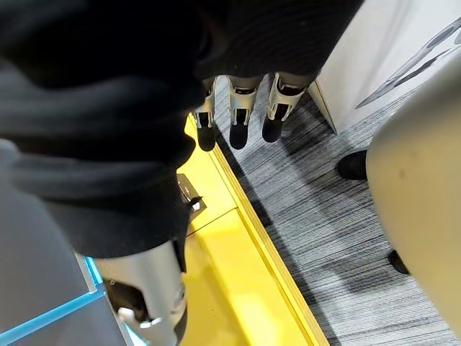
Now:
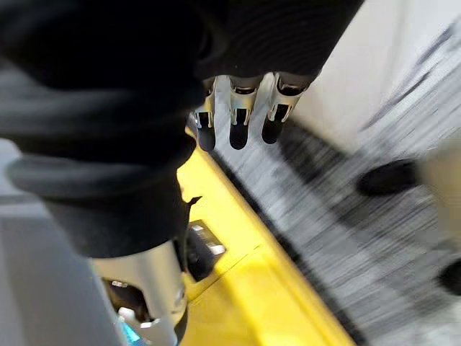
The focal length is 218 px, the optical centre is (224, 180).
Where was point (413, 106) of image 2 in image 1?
[409, 93]
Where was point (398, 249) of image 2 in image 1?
[361, 227]
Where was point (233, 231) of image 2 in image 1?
[211, 191]
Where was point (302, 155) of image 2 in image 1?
[291, 125]
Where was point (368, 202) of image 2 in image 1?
[342, 182]
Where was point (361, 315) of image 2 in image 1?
[315, 280]
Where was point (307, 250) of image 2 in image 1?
[279, 218]
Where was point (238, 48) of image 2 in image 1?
on the gripper
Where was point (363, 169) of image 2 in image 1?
[347, 148]
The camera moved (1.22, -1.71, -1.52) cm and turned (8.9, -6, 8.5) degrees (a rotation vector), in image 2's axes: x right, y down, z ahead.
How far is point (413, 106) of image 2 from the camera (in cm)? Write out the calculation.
In image 1: (409, 93)
Lens distortion: small
Corrected for the turn = (409, 93) rotated by (-8.9, 6, -8.5) degrees = (425, 96)
Parallax in x = 425 − 413 = 12 px
Pixels from centre = 425 − 224 = 201 px
Depth = (focal length × move right − pixels from centre × move ahead) ÷ parallax = (218 × 1.22 − 201 × (-1.52)) ÷ 12 = (265.96 − (-305.52)) ÷ 12 = 571.48 ÷ 12 = 47.6 cm
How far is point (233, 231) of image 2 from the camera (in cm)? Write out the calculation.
In image 1: (211, 191)
Lens distortion: small
Corrected for the turn = (211, 191) rotated by (-8.9, 6, -8.5) degrees = (238, 226)
Parallax in x = 238 − 233 = 5 px, too small to triangulate
Depth by eye ≈ 50.9 cm
